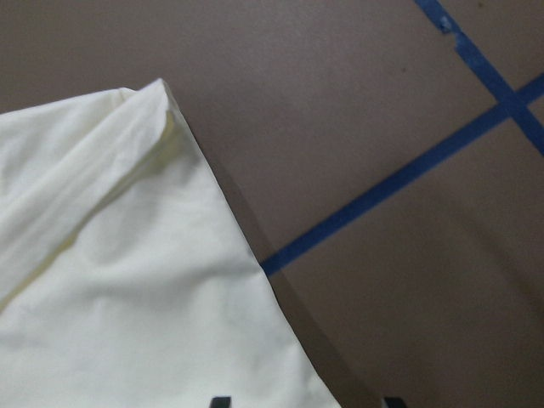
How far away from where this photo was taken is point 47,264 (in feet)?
0.85

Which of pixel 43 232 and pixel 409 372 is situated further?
pixel 43 232

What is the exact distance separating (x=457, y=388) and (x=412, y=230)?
0.09m

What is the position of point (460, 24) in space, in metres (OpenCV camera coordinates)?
(0.107, -0.102, 0.223)

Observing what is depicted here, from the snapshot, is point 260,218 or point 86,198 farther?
point 86,198

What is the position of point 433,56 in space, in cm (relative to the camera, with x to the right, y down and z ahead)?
(9.2, -8.4, 22.5)

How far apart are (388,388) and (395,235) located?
0.08 meters

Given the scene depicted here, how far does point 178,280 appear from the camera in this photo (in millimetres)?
235

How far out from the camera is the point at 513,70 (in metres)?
0.21

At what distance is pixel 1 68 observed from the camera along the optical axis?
0.936 ft

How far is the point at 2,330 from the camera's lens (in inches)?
10.30

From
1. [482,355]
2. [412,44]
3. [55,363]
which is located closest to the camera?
[482,355]

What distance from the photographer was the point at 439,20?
0.23 metres

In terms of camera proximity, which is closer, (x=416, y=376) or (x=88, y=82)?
(x=416, y=376)

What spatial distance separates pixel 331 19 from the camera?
0.786ft

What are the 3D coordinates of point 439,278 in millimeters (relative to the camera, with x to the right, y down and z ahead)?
(90, 41, 213)

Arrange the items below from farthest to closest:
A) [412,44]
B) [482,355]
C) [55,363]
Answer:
[55,363] > [412,44] > [482,355]

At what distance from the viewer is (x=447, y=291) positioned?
212mm

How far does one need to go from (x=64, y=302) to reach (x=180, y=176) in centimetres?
11.2

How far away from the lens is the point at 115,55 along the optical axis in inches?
10.51

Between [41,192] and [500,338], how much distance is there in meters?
0.29

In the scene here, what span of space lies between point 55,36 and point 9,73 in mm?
44

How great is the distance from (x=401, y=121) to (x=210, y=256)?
0.446ft
